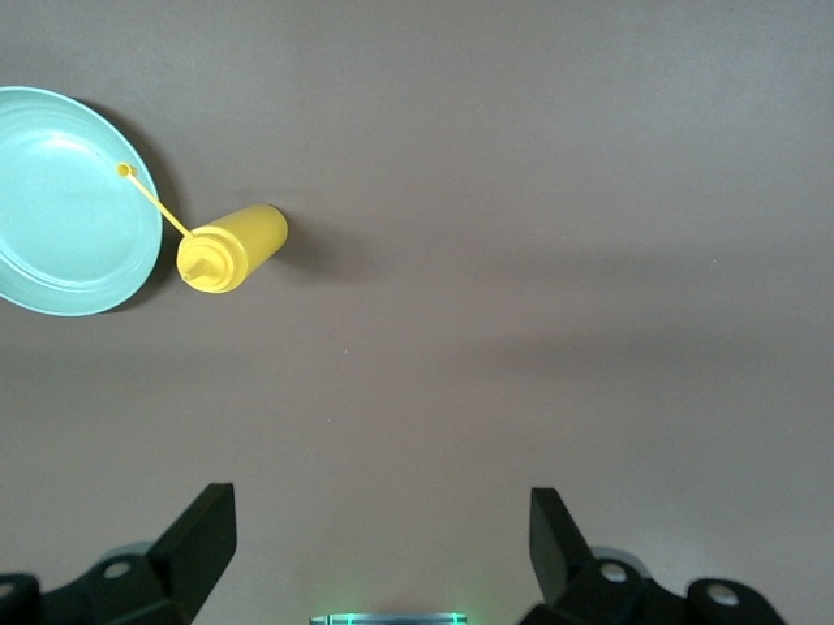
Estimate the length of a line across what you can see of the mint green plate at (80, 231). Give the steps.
Actual size ≈ 18.9 cm
Opposite edges: (80, 103), (80, 314)
Size in the image = 314 - 103 = 211 px
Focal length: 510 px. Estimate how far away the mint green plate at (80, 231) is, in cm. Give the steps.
Distance = focal length × actual size / size in the image = 510 × 18.9 / 211 = 45.7 cm
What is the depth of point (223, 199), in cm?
46.6
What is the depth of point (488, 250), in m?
0.487
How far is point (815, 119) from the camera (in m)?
0.456
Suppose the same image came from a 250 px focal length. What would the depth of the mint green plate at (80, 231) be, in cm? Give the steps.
Distance = focal length × actual size / size in the image = 250 × 18.9 / 211 = 22.4 cm
